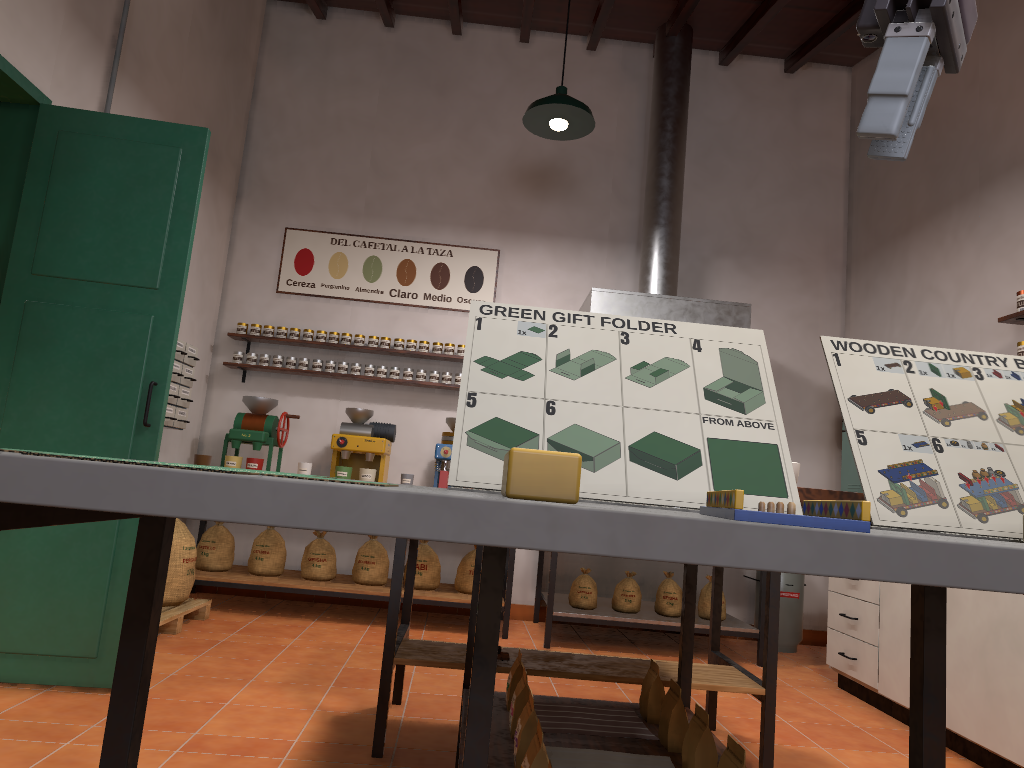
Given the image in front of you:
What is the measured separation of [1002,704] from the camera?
8.316 ft

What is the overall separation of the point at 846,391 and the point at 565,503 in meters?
0.587

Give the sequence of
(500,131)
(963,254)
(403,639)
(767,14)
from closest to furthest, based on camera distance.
(403,639) → (963,254) → (767,14) → (500,131)

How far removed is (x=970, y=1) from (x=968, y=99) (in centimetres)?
436.7

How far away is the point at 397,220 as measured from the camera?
17.050 feet

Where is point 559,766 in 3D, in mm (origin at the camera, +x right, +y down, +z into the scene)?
(107, 859, 1629)

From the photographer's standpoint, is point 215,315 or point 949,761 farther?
point 215,315

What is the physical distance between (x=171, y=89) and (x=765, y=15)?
11.796 ft

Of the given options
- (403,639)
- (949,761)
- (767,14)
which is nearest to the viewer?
(403,639)

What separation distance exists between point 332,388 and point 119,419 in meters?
2.279

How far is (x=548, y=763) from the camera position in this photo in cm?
137.3

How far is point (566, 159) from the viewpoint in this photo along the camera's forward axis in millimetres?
5325

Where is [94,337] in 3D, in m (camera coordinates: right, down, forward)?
(-1.594, -0.178, 2.769)

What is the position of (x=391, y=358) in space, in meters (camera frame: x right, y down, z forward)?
(-0.840, -0.178, 5.056)

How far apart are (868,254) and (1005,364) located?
4434 mm

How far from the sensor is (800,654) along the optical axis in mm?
4566

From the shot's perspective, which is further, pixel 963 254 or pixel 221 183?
pixel 221 183

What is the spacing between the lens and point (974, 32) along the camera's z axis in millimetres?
4086

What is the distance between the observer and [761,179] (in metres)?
5.378

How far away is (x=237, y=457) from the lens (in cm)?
444.2

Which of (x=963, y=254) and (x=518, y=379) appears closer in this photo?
(x=518, y=379)

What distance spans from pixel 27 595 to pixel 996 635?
3.488 m

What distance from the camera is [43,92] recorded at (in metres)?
2.938
